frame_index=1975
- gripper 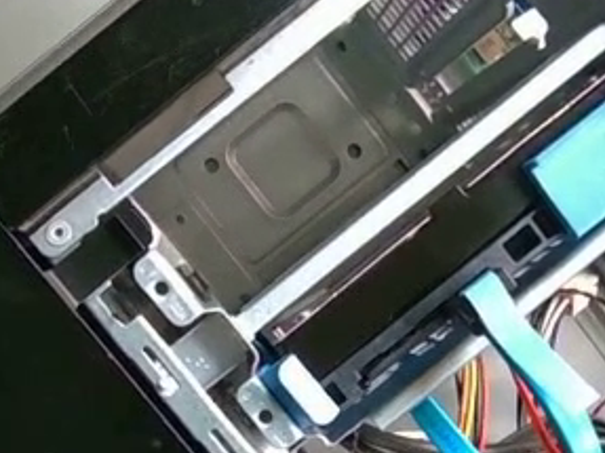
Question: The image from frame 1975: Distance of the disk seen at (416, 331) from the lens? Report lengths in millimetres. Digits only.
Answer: 190

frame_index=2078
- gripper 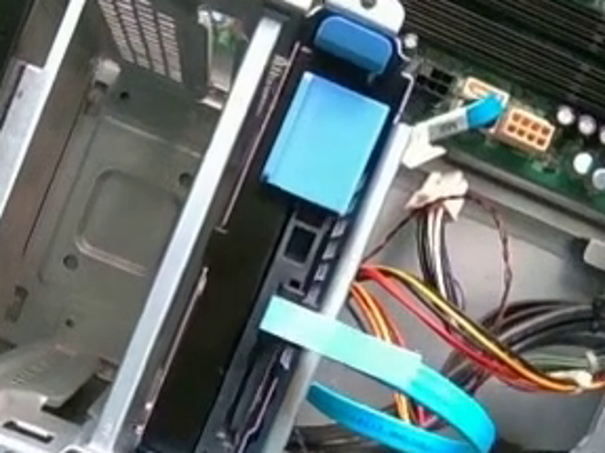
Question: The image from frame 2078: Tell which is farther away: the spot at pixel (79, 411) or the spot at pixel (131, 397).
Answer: spot at pixel (79, 411)

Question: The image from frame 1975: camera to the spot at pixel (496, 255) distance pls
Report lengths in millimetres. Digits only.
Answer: 192

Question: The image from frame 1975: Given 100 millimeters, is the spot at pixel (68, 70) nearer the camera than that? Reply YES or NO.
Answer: NO

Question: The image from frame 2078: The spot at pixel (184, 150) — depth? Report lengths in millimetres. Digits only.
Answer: 339

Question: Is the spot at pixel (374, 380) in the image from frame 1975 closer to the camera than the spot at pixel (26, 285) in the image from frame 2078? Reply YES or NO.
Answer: YES

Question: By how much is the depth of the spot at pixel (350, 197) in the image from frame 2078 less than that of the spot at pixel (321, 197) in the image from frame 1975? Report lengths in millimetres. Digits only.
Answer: 149

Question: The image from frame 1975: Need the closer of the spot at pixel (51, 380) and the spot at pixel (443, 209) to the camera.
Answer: spot at pixel (51, 380)

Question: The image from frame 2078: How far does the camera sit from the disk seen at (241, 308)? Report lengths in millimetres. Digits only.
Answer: 190

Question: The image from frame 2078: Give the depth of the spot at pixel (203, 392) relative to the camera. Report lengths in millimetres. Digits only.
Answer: 189

